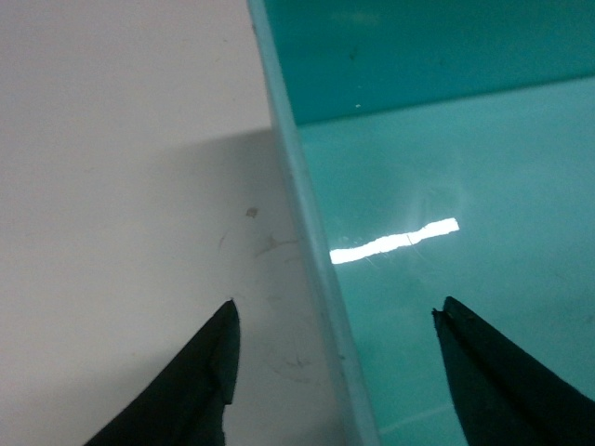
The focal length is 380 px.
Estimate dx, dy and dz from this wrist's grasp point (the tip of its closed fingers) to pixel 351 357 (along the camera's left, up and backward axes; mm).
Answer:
(-2, -7, 13)

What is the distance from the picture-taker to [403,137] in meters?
0.196

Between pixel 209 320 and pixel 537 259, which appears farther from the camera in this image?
pixel 537 259

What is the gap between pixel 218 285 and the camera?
171mm

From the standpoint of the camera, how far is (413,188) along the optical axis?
7.43 inches

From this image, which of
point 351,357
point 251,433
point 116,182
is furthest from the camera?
point 116,182

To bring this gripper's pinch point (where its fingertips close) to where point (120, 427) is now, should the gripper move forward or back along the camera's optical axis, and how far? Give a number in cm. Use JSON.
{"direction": "back", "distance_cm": 3.8}

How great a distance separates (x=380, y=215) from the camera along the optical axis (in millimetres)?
183

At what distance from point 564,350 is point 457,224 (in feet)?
0.247

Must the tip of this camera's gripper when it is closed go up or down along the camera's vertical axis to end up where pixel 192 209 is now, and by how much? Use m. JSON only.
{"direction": "up", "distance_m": 0.034}

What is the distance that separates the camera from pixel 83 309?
0.529 feet

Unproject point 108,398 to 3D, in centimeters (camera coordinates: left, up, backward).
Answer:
(8.1, -6.8, -15.3)

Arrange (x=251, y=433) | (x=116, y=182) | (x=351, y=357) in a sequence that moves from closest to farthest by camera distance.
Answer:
(x=351, y=357) → (x=251, y=433) → (x=116, y=182)

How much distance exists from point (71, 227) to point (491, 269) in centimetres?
19.8

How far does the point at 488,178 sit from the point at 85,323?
204 mm

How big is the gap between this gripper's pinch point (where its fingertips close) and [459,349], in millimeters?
30

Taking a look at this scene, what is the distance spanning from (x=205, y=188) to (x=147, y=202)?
0.092 feet

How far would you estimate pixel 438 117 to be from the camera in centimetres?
20.2

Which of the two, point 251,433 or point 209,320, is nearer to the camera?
point 209,320

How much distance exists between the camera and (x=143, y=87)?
0.641 feet

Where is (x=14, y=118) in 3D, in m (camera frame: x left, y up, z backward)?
(0.142, 0.055, -0.182)

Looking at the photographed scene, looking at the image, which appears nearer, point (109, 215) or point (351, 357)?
point (351, 357)

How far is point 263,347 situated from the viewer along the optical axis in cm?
16.5

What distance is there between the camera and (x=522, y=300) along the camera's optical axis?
179 millimetres

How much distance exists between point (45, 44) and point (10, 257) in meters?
0.115

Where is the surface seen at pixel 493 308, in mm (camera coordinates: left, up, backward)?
(-88, -36, -176)

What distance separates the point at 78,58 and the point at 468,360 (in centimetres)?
22.6
